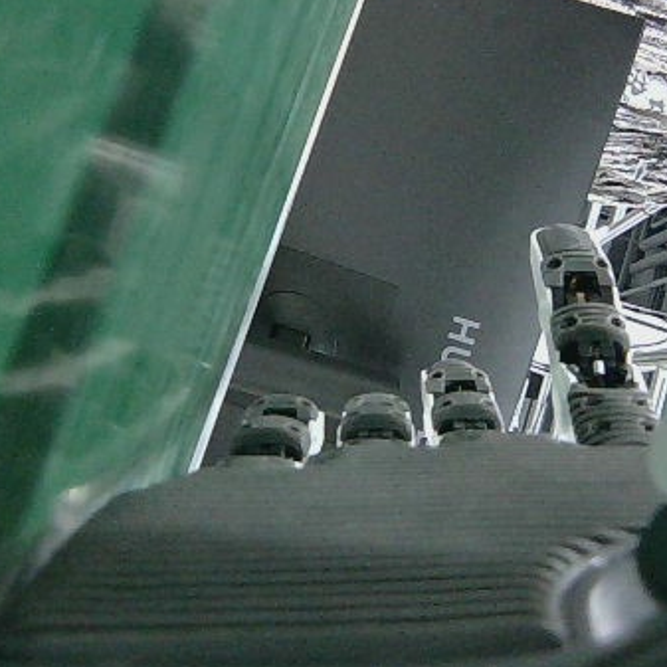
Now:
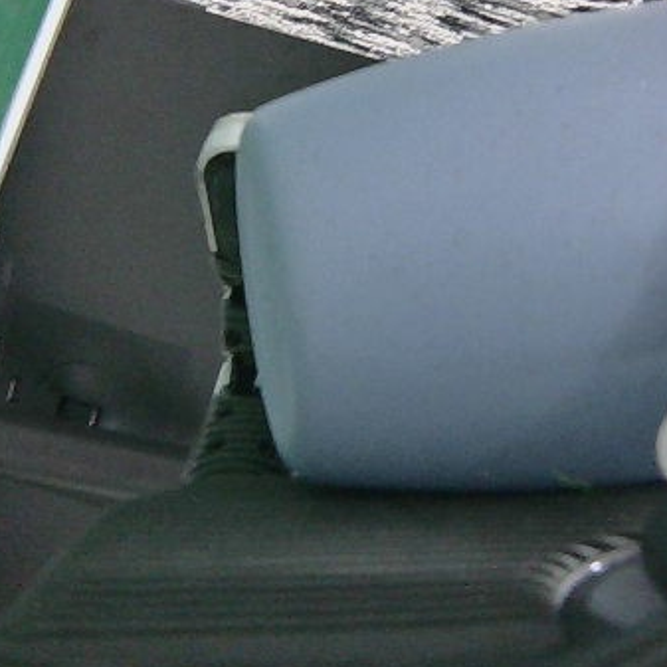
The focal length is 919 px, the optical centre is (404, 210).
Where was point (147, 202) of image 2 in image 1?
[366, 144]
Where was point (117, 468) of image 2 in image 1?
[338, 391]
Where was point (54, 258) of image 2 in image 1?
hidden
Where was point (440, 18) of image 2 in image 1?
out of view
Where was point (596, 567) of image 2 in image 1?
on the gripper
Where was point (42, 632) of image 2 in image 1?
on the gripper
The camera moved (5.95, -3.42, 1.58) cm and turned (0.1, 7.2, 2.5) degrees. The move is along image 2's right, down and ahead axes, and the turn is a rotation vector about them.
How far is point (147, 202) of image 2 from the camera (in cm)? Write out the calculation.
In image 1: (366, 144)
Lens distortion: small
Without the rotation = (366, 144) rotated by (-0.1, -7.2, -2.5) degrees = (246, 149)
Parallax in x = 246 - 147 = 99 px
Pixels from centre = 246 - 404 = -158 px
Depth = (focal length * move right - pixels from centre * move ahead) / parallax = (919 * 5.95 - (-158) * 1.58) / 99 = (5468.05 - (-249.64)) / 99 = 5717.69 / 99 = 57.8 cm
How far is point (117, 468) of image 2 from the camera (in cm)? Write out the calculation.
In image 1: (338, 391)
Lens distortion: small
Without the rotation = (338, 391) rotated by (-0.1, -7.2, -2.5) degrees = (228, 401)
Parallax in x = 228 - 117 = 111 px
Pixels from centre = 228 - 404 = -176 px
Depth = (focal length * move right - pixels from centre * move ahead) / parallax = (919 * 5.95 - (-176) * 1.58) / 111 = (5468.05 - (-278.08)) / 111 = 5746.13 / 111 = 51.8 cm
